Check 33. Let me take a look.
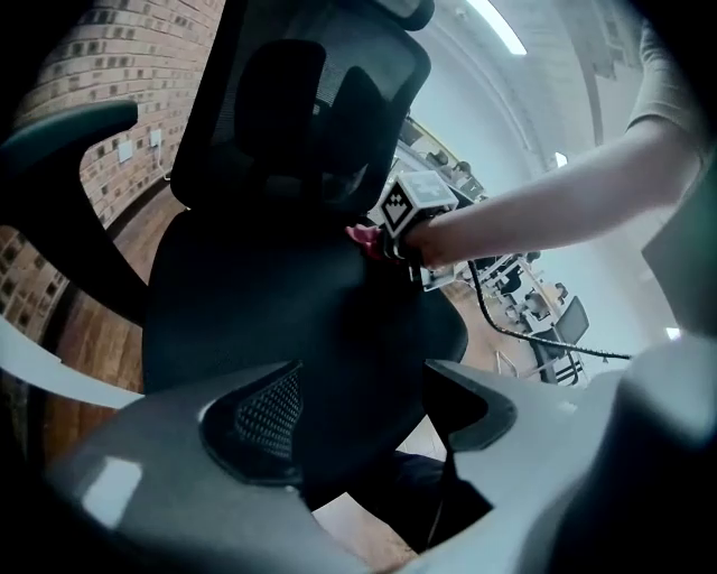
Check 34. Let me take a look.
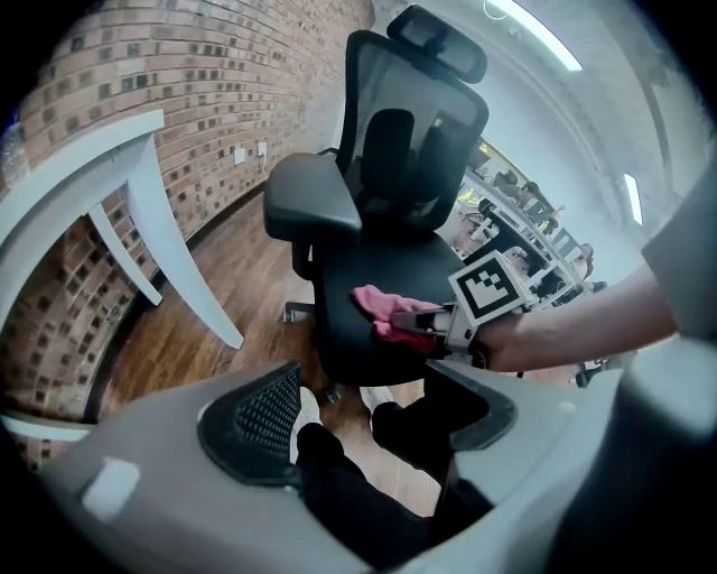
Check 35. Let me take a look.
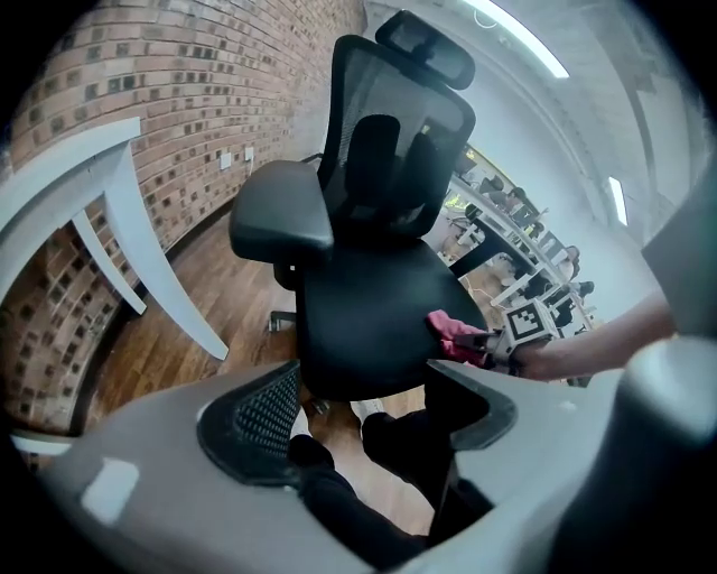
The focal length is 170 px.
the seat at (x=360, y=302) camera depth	326 millimeters
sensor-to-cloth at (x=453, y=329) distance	349 millimeters
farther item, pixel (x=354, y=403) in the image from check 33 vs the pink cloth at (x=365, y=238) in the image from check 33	The pink cloth at (x=365, y=238) in the image from check 33
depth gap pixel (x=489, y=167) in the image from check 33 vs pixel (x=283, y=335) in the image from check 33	2729 millimeters
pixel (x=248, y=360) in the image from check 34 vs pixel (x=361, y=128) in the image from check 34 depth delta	224 millimeters
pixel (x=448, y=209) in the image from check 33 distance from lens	196 millimeters
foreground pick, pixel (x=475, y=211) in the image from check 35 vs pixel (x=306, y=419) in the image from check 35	Pixel (x=306, y=419) in the image from check 35
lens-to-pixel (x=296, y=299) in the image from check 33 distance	209 millimeters
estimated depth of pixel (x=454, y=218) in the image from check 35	2764 millimeters
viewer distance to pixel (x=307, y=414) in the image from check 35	530 millimeters
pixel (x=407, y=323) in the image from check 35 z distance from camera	338 millimeters
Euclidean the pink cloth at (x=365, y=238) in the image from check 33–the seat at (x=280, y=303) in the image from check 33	242 millimeters
